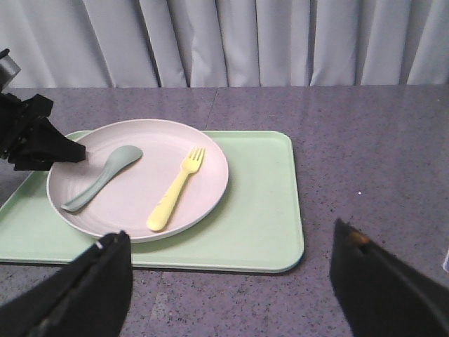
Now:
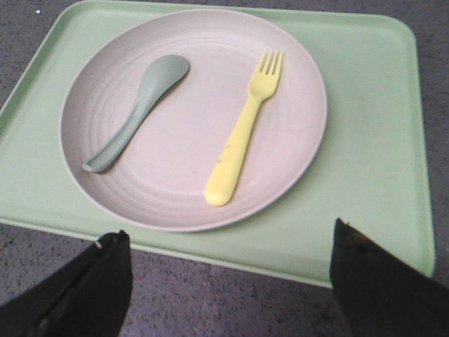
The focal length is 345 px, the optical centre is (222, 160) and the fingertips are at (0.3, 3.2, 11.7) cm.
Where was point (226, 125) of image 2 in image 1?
[165, 186]
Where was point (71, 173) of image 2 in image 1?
[57, 209]
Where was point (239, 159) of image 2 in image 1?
[172, 203]
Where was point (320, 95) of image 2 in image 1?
[225, 170]
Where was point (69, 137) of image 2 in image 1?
[53, 189]
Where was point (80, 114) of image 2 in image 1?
[61, 177]
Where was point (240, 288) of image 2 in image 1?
[183, 283]
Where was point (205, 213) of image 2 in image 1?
[147, 237]
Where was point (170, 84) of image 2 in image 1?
[127, 162]
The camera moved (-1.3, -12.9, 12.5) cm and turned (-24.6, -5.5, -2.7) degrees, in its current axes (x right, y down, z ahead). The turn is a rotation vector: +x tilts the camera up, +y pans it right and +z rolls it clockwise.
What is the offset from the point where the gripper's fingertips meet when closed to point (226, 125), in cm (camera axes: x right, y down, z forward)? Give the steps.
Same point in image 1: (165, 186)
Lens distortion: small
With the camera's turn undone = (165, 186) rotated by (24.6, 5.5, 2.7) degrees = (199, 31)
Disparity in y = 31 - 125 = -94 px
Pixels from centre = 31 - 160 = -129 px
Depth = (focal length · move down - pixels from centre · move ahead) / disparity = (345 · (-12.9) - (-129) · 12.5) / (-94) = (-4450.5 - (-1612.5)) / (-94) = -2838 / (-94) = 30.2 cm
Right of the camera = (x - centre x) · depth / focal length = (226 - 222) · 30.2 / 345 = 0.4 cm
Down from the camera = (y - centre y) · depth / focal length = (125 - 160) · 30.2 / 345 = -3.1 cm
From the fingertips = (right, down, depth) - fingertips = (0.4, -3.1, 30.2) - (0.3, 3.2, 11.7) = (0.1, -6.3, 18.5) cm
If I closed now, would that point be between the fingertips? no
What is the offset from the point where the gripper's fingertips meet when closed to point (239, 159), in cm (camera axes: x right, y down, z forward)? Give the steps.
Same point in image 1: (172, 203)
Lens distortion: small
With the camera's turn undone = (172, 203) rotated by (24.6, 5.5, 2.7) degrees = (206, 50)
Disparity in y = 50 - 159 = -109 px
Pixels from centre = 50 - 160 = -110 px
Depth = (focal length · move down - pixels from centre · move ahead) / disparity = (345 · (-12.9) - (-110) · 12.5) / (-109) = (-4450.5 - (-1375)) / (-109) = -3075.5 / (-109) = 28.2 cm
Right of the camera = (x - centre x) · depth / focal length = (239 - 222) · 28.2 / 345 = 1.4 cm
Down from the camera = (y - centre y) · depth / focal length = (159 - 160) · 28.2 / 345 = -0.1 cm
From the fingertips = (right, down, depth) - fingertips = (1.4, -0.1, 28.2) - (0.3, 3.2, 11.7) = (1.1, -3.3, 16.5) cm
If I closed now, would that point be between the fingertips? no
